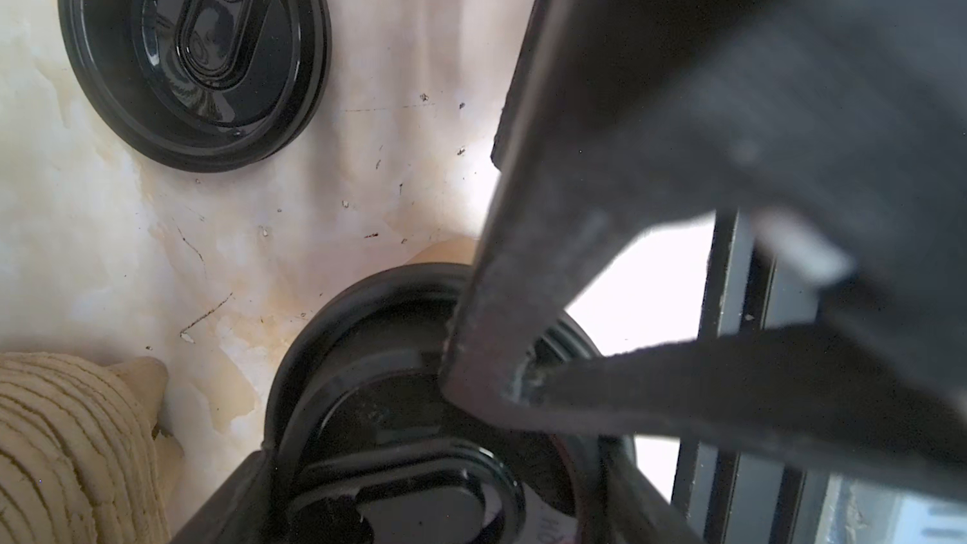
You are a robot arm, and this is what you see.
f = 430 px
Q1. Relative to my fingertips, how far to the side is the black lid at column 197, row 34? (Unit: millimeters)
A1. Left: 87 millimetres.

Q2. Hand frame: the black lid at column 197, row 34's up/down offset from the tool axis? (Unit: millimeters)
A2. Up: 77 millimetres.

Q3. How far away along the pointing direction is the black lid at column 197, row 34 from the gripper fingertips? (Unit: millimeters)
A3. 115 millimetres.

